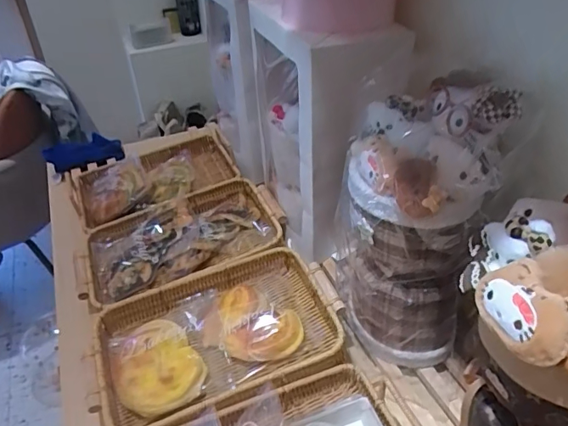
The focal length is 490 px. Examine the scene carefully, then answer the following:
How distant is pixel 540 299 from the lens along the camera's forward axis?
34.7cm

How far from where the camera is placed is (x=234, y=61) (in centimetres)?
89.7

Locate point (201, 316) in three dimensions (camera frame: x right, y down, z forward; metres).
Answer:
(-0.115, 0.144, 0.682)

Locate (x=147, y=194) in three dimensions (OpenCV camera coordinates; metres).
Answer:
(-0.252, -0.034, 0.901)

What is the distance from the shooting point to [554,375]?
36.7 cm

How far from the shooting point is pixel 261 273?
0.74 metres

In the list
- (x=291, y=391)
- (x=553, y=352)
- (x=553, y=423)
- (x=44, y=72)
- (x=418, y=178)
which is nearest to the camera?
(x=553, y=352)

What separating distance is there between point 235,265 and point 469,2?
0.52 metres

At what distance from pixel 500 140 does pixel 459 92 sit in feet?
0.25

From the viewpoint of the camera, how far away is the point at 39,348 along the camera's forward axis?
1691mm

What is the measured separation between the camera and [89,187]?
97.9cm

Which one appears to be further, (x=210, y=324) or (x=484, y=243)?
(x=210, y=324)

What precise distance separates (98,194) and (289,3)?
51.5 cm

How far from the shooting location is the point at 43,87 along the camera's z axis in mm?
1493

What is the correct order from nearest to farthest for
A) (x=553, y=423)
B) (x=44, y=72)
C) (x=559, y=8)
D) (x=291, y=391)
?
(x=553, y=423) → (x=291, y=391) → (x=559, y=8) → (x=44, y=72)

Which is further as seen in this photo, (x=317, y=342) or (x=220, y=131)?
(x=220, y=131)

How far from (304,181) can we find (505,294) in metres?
0.38

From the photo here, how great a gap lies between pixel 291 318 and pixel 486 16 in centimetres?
54.8

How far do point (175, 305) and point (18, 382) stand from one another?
4.022ft

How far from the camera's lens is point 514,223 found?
41.1 cm

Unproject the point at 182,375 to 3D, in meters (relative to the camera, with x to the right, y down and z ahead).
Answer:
(-0.121, 0.196, 0.587)

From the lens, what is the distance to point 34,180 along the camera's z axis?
1418 millimetres

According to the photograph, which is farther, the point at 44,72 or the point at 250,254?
the point at 44,72
